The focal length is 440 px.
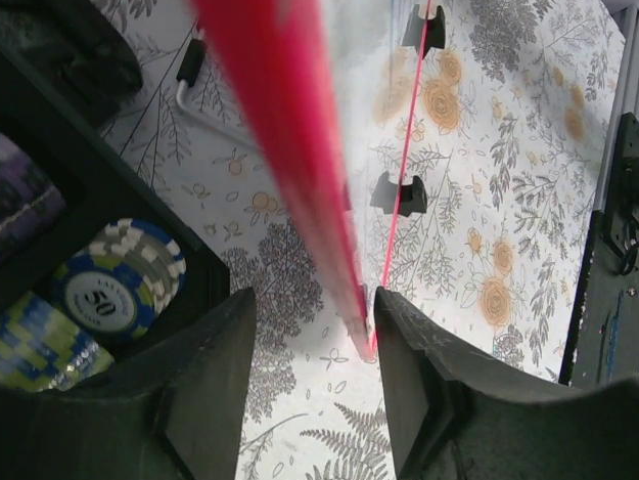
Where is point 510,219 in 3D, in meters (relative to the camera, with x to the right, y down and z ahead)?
(0.174, -0.019, 0.397)

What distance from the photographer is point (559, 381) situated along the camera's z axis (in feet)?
1.308

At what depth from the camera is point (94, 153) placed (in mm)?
171

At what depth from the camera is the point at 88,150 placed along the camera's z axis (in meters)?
0.170

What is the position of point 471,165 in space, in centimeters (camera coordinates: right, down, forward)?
(13.2, -6.4, 37.8)

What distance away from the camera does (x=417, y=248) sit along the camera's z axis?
327 millimetres

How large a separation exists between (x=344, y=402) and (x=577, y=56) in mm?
500

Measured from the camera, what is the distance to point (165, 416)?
6.6 cm

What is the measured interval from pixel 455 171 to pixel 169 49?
9.28 inches

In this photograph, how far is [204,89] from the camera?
0.257 metres

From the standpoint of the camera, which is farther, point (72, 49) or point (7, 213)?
point (72, 49)

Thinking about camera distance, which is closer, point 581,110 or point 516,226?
point 516,226

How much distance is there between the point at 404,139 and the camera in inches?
12.76

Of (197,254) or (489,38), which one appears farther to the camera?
(489,38)

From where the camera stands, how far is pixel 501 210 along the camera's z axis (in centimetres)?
39.1

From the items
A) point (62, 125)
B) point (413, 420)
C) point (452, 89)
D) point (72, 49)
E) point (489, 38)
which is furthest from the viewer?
point (489, 38)

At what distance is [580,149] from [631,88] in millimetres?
196

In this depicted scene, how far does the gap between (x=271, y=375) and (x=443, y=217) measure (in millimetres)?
186

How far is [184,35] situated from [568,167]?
1.343 ft

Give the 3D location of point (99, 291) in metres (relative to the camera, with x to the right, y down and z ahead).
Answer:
(-0.082, 0.019, 0.164)

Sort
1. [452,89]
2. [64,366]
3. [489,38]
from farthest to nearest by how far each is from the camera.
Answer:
[489,38] → [452,89] → [64,366]

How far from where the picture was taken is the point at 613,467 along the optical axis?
0.104ft

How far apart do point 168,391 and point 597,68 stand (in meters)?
0.652
